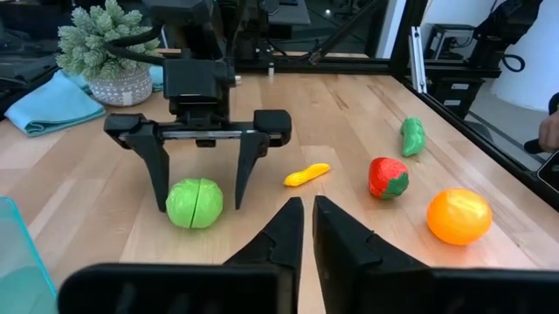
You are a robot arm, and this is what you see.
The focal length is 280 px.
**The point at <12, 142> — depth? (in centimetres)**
That's 36.8 centimetres.

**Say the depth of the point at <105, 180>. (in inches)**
Roughly 12.6 inches.

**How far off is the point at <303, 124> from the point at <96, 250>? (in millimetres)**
I'd say 321 millimetres.

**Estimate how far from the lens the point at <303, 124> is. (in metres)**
Its depth is about 0.458 metres.

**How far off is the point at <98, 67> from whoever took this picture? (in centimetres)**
Around 40.5 centimetres.

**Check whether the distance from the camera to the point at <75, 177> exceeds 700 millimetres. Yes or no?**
No.

